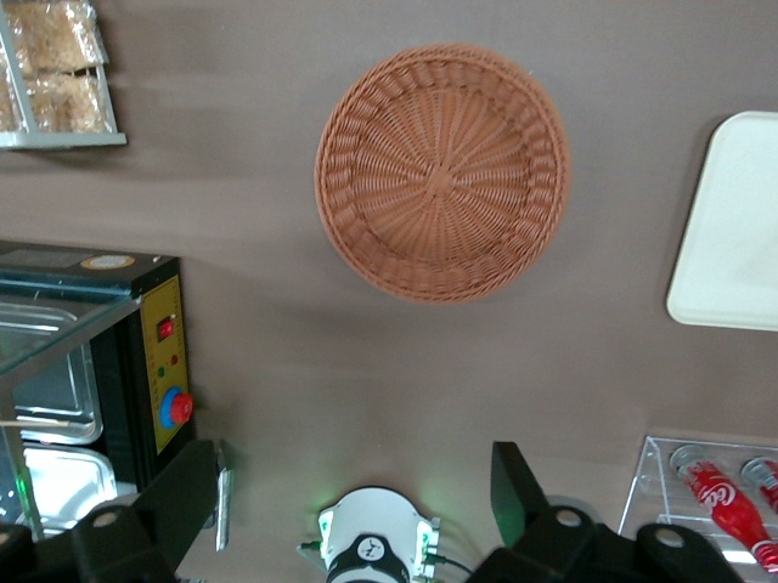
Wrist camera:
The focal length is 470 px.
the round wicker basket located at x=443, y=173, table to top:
6.0 cm.
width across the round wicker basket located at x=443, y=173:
29.0 cm.
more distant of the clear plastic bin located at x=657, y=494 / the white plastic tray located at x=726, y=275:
The clear plastic bin.
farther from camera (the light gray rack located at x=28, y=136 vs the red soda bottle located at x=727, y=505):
The red soda bottle.
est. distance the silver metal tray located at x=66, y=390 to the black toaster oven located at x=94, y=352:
10.3 cm.
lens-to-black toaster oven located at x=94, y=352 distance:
57.2 cm.
